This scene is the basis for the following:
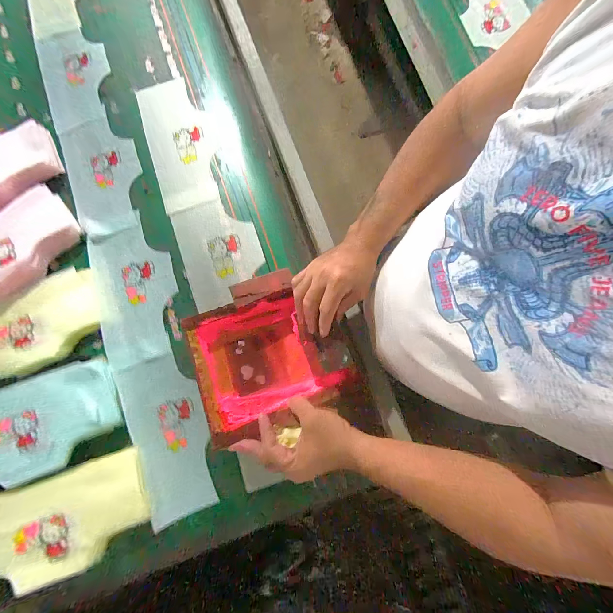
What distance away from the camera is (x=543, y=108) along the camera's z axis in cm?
20.3

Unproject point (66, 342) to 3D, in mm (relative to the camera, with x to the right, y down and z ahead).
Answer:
(-441, 65, 503)

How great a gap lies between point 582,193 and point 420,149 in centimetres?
24.7

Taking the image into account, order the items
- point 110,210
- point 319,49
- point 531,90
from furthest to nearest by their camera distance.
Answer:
point 319,49 > point 110,210 > point 531,90

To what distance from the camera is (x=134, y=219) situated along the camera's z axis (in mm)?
571

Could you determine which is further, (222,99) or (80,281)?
(222,99)

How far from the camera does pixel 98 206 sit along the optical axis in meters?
0.581

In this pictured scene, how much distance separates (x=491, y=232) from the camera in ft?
0.818

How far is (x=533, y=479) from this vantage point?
1.060ft

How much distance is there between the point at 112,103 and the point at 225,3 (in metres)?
0.392

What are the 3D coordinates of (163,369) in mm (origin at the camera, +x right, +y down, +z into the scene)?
(-267, 117, 510)

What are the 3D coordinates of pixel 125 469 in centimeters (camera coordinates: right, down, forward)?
(-30.5, 27.4, 46.1)

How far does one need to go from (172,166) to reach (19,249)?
33.4 cm

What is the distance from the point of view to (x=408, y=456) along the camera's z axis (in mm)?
351

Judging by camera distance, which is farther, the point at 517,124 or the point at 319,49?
the point at 319,49

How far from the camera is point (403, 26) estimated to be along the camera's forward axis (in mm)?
698

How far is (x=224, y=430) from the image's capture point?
0.392 meters

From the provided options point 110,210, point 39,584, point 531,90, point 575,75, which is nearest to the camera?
point 575,75

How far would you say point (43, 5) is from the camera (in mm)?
727

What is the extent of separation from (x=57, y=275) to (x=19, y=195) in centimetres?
19.5

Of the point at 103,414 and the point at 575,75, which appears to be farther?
the point at 103,414

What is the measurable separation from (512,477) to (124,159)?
0.876m

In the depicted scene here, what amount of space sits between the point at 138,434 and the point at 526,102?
66.4 cm
